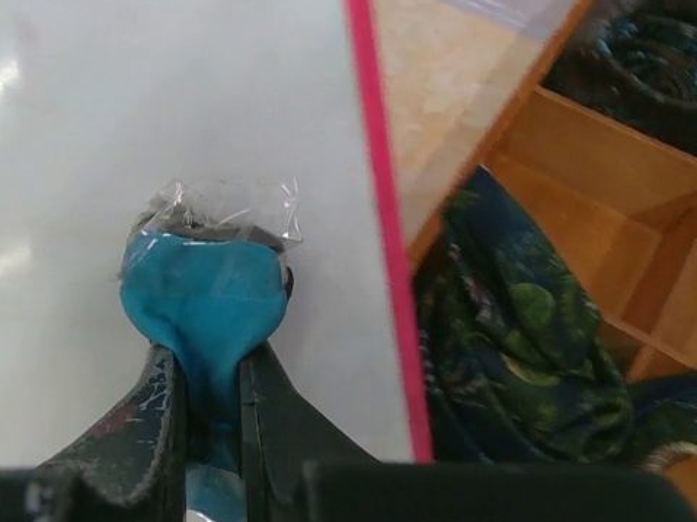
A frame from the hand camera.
distance the surface at x=443, y=154 and the blue eraser @ x=205, y=301
A) 143 millimetres
B) 222 millimetres
B
From this vantage point, how far off is the blue eraser @ x=205, y=301?
A) 32 millimetres
B) 61 millimetres
C) 117 millimetres
D) 225 millimetres
C
The surface at x=443, y=154 vs the surface at x=221, y=482: how much deeper into the scene is the first?
A) 197 millimetres
B) 301 millimetres
A
how far is the surface at x=680, y=160 from the surface at x=147, y=429 in real life
A) 253 millimetres
B) 424 millimetres
C) 713 millimetres
A
Which is farther away in this picture, the surface at x=147, y=429 or the surface at x=680, y=160?
A) the surface at x=147, y=429
B) the surface at x=680, y=160
B
Quick one: the surface at x=530, y=60 nearer the lens than the surface at x=668, y=197?
A) No
B) Yes
A
Estimate how far from the lens the surface at x=239, y=134 is.
A) 312 millimetres
B) 517 millimetres
A
